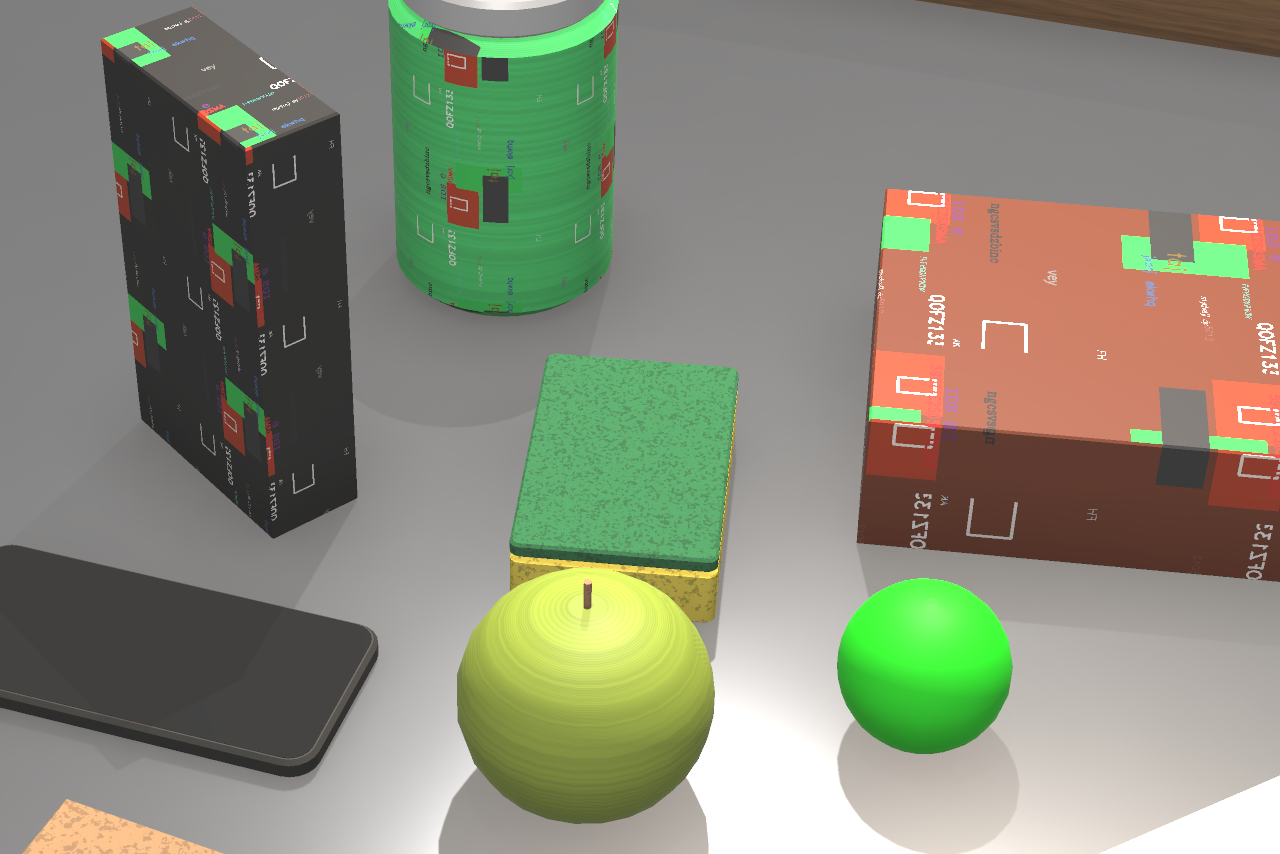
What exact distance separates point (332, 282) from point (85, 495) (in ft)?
0.447

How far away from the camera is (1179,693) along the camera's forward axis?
940mm

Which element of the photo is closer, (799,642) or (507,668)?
(507,668)

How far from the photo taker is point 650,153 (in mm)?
1193

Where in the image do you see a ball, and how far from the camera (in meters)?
(924, 666), 0.878 meters

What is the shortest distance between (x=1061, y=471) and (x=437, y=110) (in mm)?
269

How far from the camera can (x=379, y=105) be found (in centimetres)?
121.7

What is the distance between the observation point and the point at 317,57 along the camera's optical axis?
1247mm

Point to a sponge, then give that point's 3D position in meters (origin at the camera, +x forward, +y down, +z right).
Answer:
(629, 475), at (0.975, 0.017, -0.004)

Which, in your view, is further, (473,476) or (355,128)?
(355,128)

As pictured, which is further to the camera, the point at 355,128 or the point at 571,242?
the point at 355,128

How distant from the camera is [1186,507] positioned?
969 mm

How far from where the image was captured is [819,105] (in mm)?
1227

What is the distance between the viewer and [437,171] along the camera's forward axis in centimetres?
105.7

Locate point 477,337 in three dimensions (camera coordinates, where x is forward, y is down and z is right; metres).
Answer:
(1.087, -0.035, -0.063)

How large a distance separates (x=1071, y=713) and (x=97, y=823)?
12.78 inches

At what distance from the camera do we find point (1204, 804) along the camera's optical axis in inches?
35.43

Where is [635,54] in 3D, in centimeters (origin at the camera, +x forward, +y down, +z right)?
(125.7, -16.8, -0.2)

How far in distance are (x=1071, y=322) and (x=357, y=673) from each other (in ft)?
0.949
